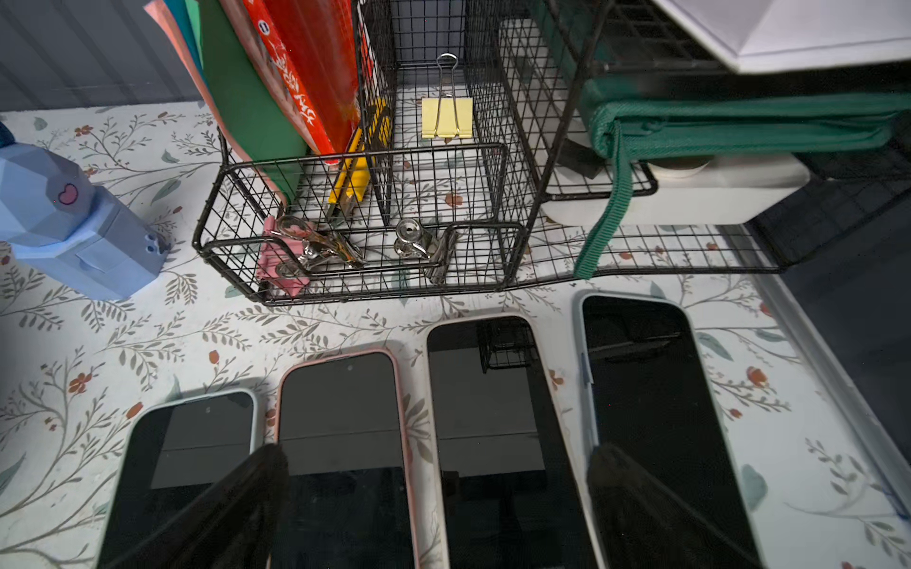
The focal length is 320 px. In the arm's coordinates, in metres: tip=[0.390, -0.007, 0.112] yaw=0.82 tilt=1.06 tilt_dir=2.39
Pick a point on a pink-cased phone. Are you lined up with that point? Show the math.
Pink-cased phone: pixel (375, 350)
Where the gripper would land, going straight down: (447, 485)
Offset right in the image ≈ -0.048 m
Offset up in the image ≈ 0.070 m
Image right, in the arm's axes = (cos(yaw), sin(yaw)) = (cos(0.82), sin(0.82)) = (0.682, 0.731)
Image up, in the arm's axes = (-sin(yaw), cos(yaw)) = (-0.731, 0.682)
Move = offset right × image right + offset up × image up = -0.048 × (0.682, 0.731) + 0.070 × (-0.731, 0.682) = (-0.084, 0.013) m
Target = tip + move = (0.390, -0.007) + (-0.084, 0.013) = (0.306, 0.006) m
Distance to move = √((-0.084)² + 0.013²) = 0.085 m
Lined up (within 0.02 m)? 0.085 ≥ 0.02, so no
